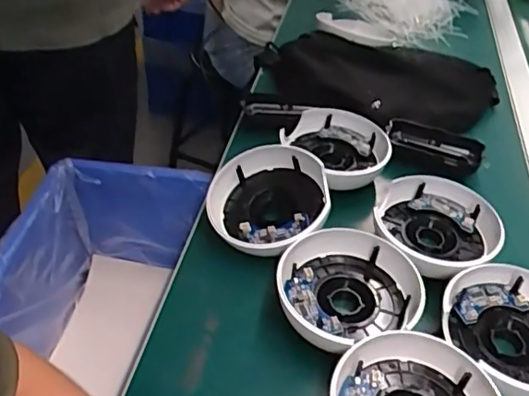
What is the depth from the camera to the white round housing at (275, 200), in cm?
52.6
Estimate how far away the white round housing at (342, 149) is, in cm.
61.8
